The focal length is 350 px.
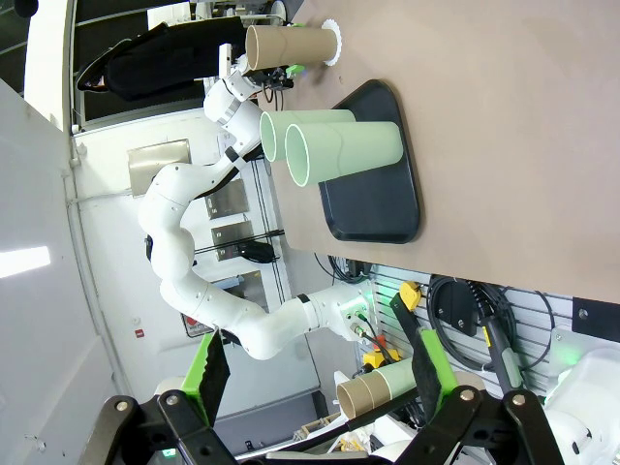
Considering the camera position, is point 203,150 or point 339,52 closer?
point 339,52

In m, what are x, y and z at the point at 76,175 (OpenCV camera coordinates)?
(-2.940, -0.830, 3.663)

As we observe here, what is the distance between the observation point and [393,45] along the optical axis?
17.73 inches

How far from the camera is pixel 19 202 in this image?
7.153 feet

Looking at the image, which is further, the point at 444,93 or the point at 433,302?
the point at 433,302

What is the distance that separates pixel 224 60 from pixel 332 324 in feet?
2.50

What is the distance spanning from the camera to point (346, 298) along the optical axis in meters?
1.01

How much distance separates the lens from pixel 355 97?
1.868 feet

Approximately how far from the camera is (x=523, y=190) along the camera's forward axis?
0.32m

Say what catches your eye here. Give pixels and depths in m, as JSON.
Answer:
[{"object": "tray", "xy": [372, 194], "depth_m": 0.613}, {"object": "brown cup", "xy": [290, 44], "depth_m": 0.547}]

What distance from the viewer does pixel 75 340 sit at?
279.4 cm

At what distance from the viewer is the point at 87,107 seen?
148.23 inches

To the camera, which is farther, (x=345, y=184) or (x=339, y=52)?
(x=345, y=184)

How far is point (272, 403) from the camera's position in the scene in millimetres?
4678

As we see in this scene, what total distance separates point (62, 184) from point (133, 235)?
1.09m

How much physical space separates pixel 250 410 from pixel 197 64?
170.85 inches

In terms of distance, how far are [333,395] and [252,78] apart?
4.26 m

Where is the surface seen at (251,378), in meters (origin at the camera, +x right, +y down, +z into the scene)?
(-0.806, 1.829, 4.457)
